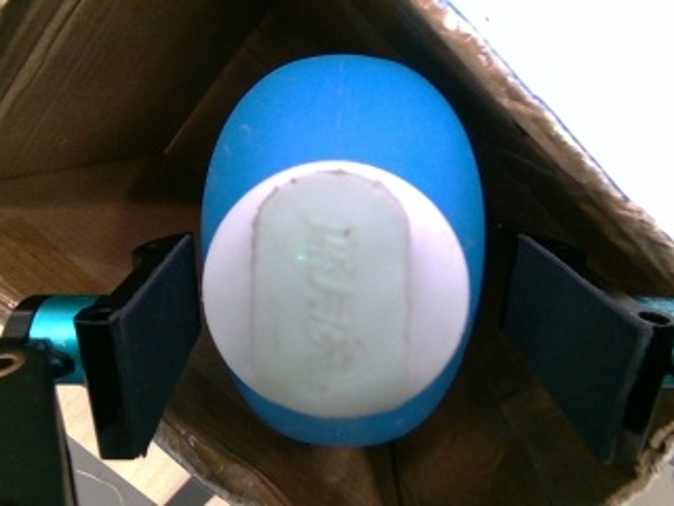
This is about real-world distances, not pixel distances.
Euclidean distance pixel [220, 98] to pixel [521, 148] = 7.2 in.
nearest pick (pixel [89, 85], pixel [182, 146]) = Pixel [89, 85].
3D distance between pixel [182, 146] and pixel [622, 422] = 8.8 in.
3D dist pixel [582, 30] to pixel [89, 85] = 8.7 in.
depth reading for pixel [220, 98] = 9.1 in.
